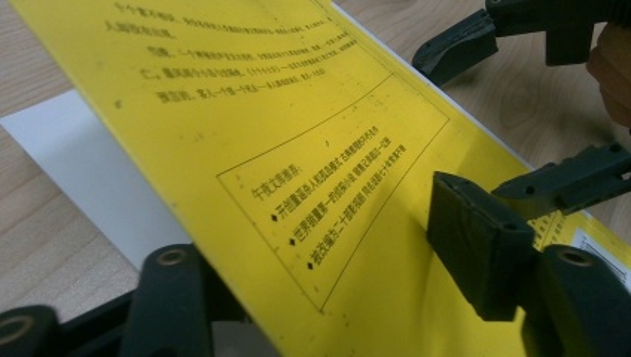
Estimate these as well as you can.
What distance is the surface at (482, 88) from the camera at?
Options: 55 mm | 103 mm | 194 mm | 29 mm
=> 194 mm
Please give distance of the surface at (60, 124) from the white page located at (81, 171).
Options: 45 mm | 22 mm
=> 22 mm
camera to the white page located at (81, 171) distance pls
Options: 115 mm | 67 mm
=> 115 mm
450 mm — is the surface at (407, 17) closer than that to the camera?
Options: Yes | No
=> Yes
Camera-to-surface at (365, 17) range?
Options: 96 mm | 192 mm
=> 192 mm
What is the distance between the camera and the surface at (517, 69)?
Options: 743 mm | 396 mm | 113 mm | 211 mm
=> 211 mm
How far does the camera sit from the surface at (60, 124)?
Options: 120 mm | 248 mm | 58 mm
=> 120 mm
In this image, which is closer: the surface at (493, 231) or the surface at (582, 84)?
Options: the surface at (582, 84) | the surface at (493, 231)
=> the surface at (493, 231)
